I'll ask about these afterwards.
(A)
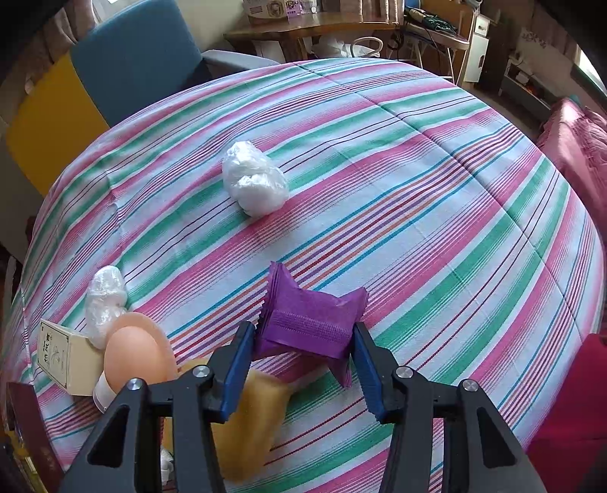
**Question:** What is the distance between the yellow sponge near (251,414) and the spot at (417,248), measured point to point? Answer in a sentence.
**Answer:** That's roughly 0.147 m.

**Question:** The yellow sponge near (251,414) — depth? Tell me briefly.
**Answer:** Approximately 0.097 m.

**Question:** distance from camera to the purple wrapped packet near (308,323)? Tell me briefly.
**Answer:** Looks like 0.109 m.

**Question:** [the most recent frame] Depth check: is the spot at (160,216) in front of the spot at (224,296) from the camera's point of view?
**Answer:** No

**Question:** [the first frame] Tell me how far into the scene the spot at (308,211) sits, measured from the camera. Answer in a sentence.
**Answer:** It's 0.172 m away.

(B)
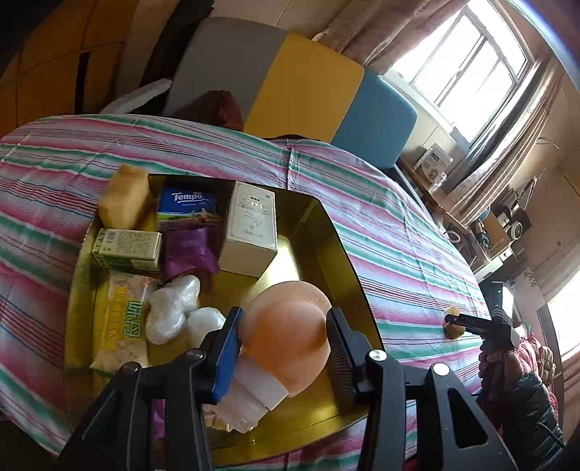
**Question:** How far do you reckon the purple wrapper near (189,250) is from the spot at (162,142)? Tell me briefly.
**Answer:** Straight line: 0.281 m.

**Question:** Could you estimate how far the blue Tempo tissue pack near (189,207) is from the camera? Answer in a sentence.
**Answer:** I'd say 0.226 m.

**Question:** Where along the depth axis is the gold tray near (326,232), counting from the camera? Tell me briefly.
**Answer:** 0.289 m from the camera.

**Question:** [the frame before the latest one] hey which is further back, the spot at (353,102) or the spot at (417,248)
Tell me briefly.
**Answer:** Probably the spot at (353,102).

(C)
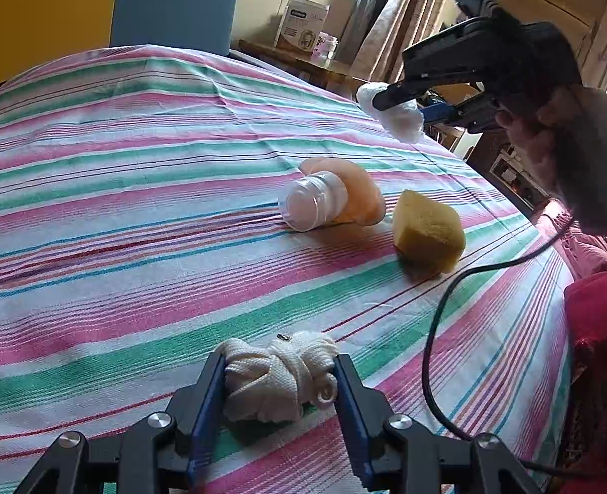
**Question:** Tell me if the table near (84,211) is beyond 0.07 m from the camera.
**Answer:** Yes

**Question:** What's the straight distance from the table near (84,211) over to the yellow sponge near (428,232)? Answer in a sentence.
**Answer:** It's about 0.231 m.

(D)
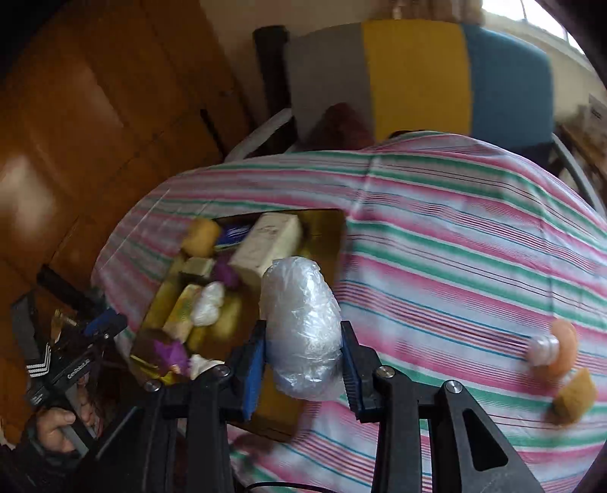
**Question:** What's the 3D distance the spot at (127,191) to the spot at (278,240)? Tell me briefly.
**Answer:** About 0.945 m, straight-line.

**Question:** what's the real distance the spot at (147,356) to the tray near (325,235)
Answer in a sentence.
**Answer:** It's about 0.321 m.

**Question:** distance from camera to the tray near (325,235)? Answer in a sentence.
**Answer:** I'd say 0.336 m.

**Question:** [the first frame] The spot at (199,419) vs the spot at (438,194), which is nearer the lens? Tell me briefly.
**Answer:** the spot at (199,419)

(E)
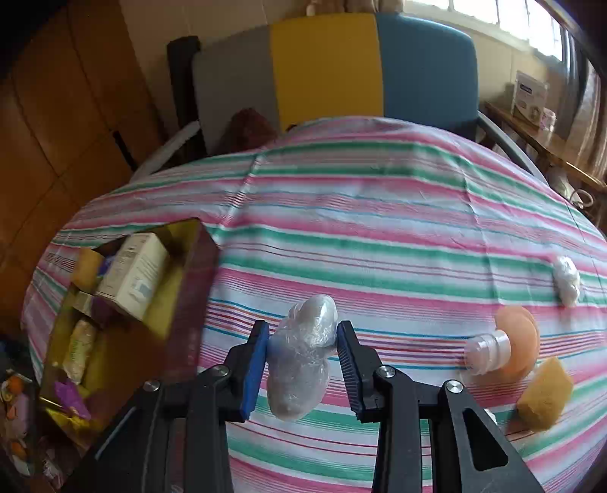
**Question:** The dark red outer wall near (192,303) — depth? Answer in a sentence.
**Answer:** The camera is 0.198 m from the dark red outer wall near (192,303).

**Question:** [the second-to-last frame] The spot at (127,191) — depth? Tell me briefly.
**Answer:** Roughly 0.786 m from the viewpoint.

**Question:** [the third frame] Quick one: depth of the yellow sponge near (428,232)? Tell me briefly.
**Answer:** 0.210 m.

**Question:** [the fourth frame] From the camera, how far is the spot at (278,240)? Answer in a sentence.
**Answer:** The camera is 0.288 m from the spot at (278,240).

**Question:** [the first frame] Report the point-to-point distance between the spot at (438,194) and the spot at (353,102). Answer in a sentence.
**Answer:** I'd say 0.159 m.

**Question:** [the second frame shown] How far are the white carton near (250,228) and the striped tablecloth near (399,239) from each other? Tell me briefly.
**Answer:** roughly 0.415 m

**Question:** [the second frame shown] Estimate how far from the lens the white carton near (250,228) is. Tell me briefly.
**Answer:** Depth: 0.214 m.

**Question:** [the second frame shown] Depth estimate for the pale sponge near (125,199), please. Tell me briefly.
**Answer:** 0.173 m.

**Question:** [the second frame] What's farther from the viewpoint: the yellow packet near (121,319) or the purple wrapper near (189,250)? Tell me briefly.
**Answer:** The purple wrapper.

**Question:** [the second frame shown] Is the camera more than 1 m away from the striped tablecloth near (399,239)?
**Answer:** No

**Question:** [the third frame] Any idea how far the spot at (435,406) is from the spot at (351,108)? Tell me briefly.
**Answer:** Best guess: 0.563 m.

